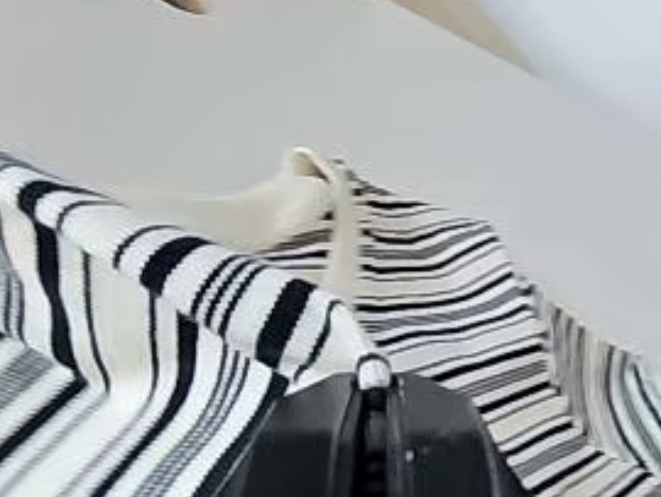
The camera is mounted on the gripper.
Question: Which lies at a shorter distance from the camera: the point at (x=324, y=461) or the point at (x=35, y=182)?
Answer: point at (x=324, y=461)

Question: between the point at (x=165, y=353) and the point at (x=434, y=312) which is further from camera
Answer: point at (x=434, y=312)

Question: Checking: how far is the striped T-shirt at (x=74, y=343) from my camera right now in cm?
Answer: 16.1

